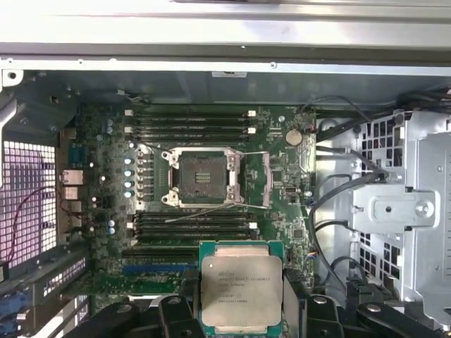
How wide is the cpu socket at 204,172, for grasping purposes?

8.6 cm

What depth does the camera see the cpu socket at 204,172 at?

35.0 cm

